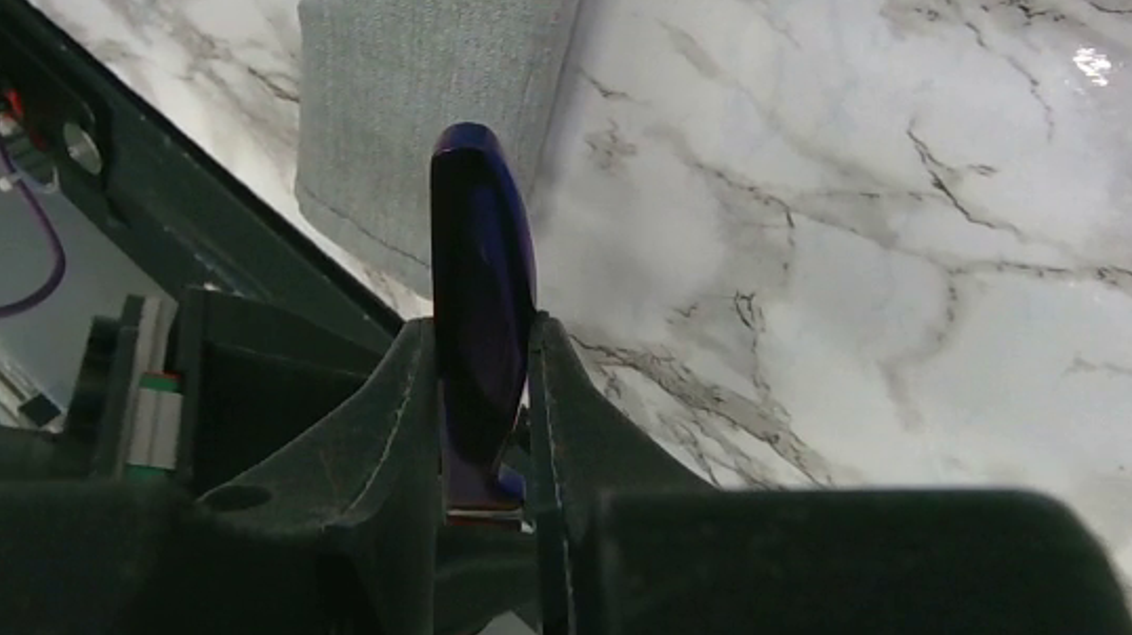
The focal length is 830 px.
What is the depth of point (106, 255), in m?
0.511
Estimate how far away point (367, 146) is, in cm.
26.4
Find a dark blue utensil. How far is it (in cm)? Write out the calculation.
Position in the image: (482, 242)
Opposite edges: (434, 316), (533, 316)
Size in pixels = 533 − 434 = 99 px
True size ≈ 1.7 cm
Distance from the camera = focal length × true size / size in pixels = 830 × 1.7 / 99 = 14.3 cm
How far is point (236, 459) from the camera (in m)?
0.187
